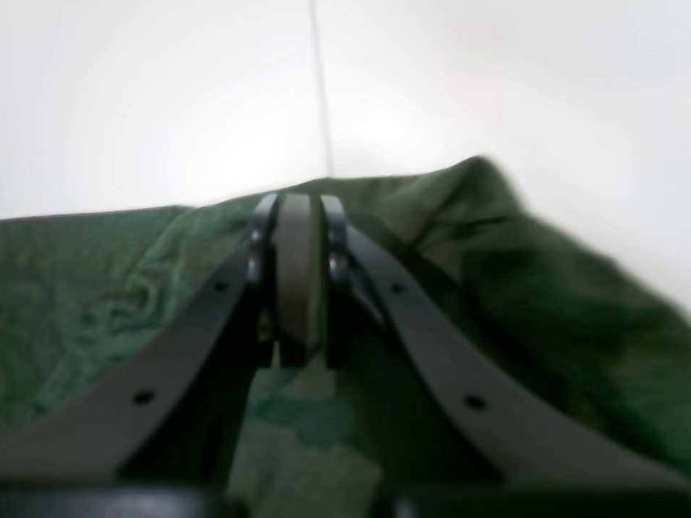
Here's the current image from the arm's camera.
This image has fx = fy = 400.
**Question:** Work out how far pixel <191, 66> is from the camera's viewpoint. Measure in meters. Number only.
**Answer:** 0.181

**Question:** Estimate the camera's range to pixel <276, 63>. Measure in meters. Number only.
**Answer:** 0.167

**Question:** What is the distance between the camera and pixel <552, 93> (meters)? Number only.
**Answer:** 0.137

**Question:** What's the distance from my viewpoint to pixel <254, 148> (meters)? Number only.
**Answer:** 0.174

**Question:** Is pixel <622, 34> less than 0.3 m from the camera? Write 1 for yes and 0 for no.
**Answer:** 1

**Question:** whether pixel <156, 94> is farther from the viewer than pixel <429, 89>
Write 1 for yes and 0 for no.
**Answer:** 1

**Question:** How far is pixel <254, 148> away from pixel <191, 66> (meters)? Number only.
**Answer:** 0.053

